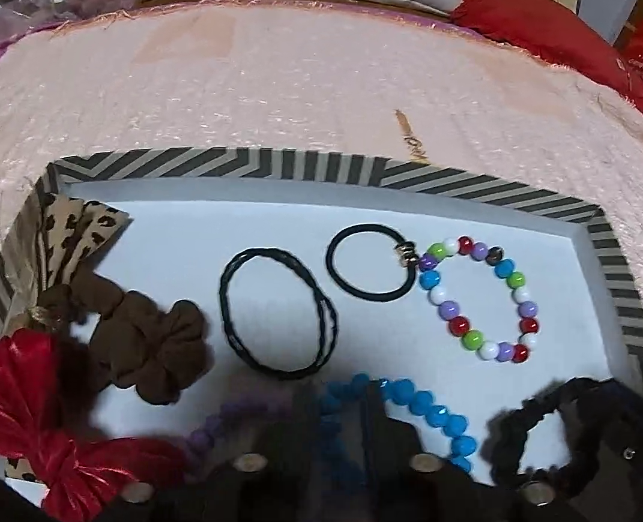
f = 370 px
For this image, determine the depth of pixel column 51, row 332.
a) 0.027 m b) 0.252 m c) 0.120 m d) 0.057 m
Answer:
c
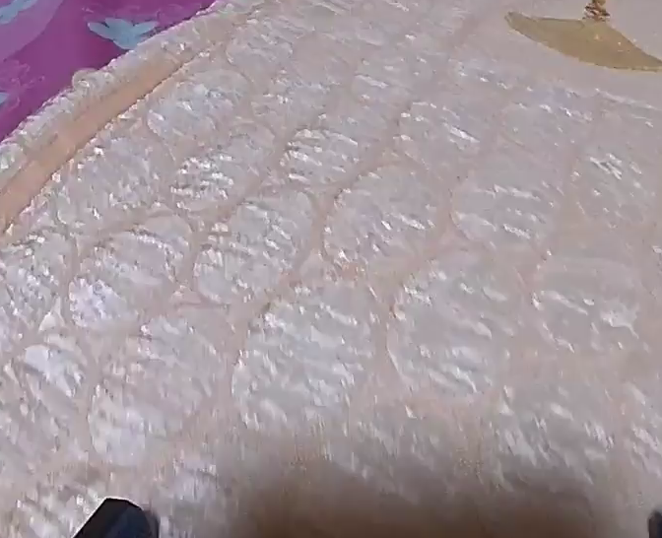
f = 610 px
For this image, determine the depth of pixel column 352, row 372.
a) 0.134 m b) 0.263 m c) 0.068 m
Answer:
a
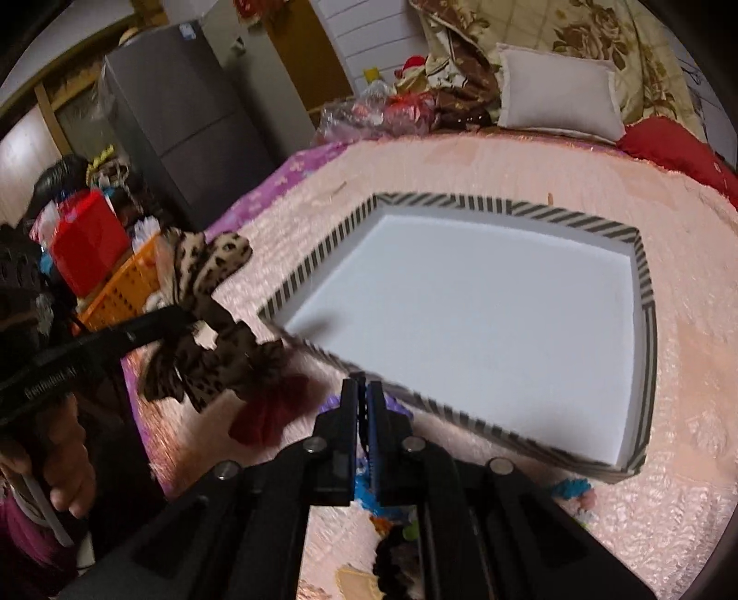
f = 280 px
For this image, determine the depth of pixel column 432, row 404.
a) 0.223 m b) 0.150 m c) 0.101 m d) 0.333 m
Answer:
b
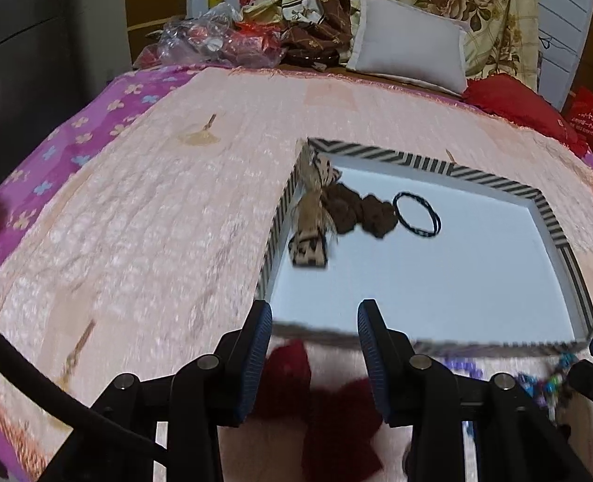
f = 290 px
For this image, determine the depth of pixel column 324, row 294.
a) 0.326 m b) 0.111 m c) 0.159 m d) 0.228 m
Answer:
d
